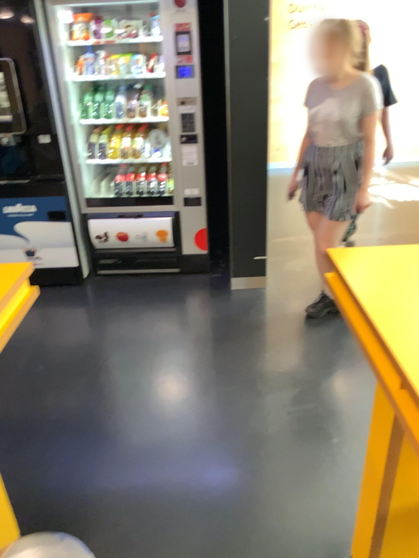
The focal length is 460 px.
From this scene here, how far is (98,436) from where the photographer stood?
2023 millimetres

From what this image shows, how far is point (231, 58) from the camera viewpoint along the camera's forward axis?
2.57m

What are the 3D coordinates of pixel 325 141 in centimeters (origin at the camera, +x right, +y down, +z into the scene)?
(61, -68, 239)

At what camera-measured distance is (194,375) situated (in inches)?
94.0

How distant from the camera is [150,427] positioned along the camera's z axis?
2061 mm

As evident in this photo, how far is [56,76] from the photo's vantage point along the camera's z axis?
290 centimetres

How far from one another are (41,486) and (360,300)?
1.42 m

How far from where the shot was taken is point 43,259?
129 inches

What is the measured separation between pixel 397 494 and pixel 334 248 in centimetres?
107

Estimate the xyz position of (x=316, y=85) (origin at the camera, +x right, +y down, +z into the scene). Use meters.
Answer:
(0.57, -0.99, 2.41)

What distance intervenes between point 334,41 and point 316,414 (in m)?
1.77

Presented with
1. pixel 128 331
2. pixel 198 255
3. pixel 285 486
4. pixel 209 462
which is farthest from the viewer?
pixel 198 255

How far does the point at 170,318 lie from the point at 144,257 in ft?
2.44

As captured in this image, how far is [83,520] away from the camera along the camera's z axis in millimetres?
1652

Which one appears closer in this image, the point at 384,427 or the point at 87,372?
the point at 384,427

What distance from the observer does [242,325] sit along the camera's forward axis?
2.79m

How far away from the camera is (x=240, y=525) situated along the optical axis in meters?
1.62

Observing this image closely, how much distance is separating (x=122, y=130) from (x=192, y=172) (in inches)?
25.2

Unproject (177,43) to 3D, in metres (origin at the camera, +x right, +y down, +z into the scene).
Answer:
(-0.19, -1.40, 2.81)

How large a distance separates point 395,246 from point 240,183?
142 cm

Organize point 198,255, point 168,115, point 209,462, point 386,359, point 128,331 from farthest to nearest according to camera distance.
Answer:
point 198,255
point 168,115
point 128,331
point 209,462
point 386,359

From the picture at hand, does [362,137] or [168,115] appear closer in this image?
[362,137]
